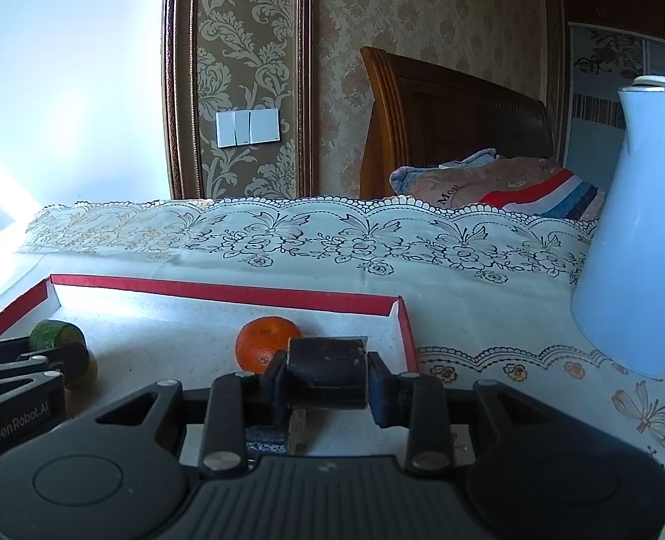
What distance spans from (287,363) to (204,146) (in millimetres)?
801

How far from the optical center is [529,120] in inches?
70.40

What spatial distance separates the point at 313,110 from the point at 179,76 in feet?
1.338

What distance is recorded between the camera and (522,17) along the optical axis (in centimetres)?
155.2

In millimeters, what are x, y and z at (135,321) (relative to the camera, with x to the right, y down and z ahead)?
(-161, 42, 258)

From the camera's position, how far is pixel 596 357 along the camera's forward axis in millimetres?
223

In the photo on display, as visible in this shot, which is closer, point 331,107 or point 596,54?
point 331,107

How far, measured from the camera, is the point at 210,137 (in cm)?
79.1

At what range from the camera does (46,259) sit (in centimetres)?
35.7

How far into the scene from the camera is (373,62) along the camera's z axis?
99.9 centimetres

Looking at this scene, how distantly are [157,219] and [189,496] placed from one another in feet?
1.674

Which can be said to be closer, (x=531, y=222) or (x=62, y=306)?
(x=62, y=306)

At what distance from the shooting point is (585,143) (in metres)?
2.521

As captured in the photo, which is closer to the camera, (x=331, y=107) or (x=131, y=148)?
(x=131, y=148)

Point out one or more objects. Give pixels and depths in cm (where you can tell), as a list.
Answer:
- dark cut chunk (326, 371): 12.5 cm
- lace tablecloth (337, 242)
- orange (260, 344): 20.0 cm
- pale blue kettle (651, 237)

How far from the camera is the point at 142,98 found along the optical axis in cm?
67.9

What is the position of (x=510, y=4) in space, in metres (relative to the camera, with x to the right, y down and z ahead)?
(1.045, -1.552, 1.442)

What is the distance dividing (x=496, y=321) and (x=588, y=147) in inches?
132.75
